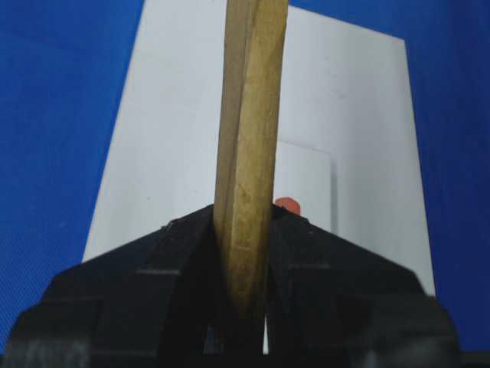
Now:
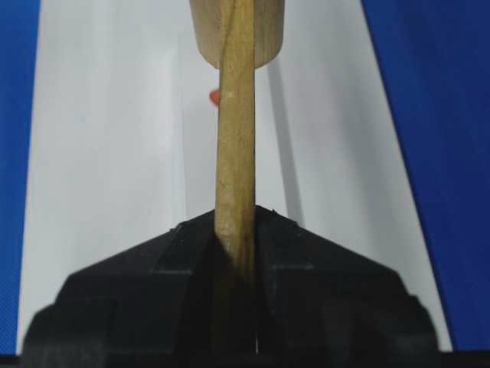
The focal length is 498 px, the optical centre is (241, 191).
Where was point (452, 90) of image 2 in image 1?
[485, 242]
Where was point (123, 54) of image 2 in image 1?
[194, 137]
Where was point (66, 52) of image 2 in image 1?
[141, 123]
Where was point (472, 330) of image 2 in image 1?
out of view
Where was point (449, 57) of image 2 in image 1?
[486, 209]
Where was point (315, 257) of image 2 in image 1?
on the gripper
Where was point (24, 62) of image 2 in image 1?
[98, 122]
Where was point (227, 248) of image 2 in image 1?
moved
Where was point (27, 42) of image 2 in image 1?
[104, 103]
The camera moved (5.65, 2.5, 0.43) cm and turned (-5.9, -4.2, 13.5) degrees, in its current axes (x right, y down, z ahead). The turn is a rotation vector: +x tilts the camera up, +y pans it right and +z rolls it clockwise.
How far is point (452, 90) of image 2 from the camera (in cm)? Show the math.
In image 1: (485, 242)
Lens distortion: small
Without the rotation = (485, 242) rotated by (5.9, 4.2, -13.5) degrees = (531, 127)
Disparity in x = 531 − 452 = 79 px
Pixels from centre = 531 − 241 = 290 px
Depth = (focal length × move right − pixels from centre × move ahead) ÷ disparity = (498 × 5.65 − 290 × 0.43) ÷ 79 = (2813.7 − 124.7) ÷ 79 = 2689 ÷ 79 = 34.0 cm
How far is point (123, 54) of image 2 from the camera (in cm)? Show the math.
In image 1: (194, 137)
Lens distortion: small
Without the rotation = (194, 137) rotated by (5.9, 4.2, -13.5) degrees = (212, 94)
Disparity in x = 212 − 123 = 89 px
Pixels from centre = 212 − 241 = -29 px
Depth = (focal length × move right − pixels from centre × move ahead) ÷ disparity = (498 × 5.65 − (-29) × 0.43) ÷ 89 = (2813.7 − (-12.47)) ÷ 89 = 2826.17 ÷ 89 = 31.8 cm
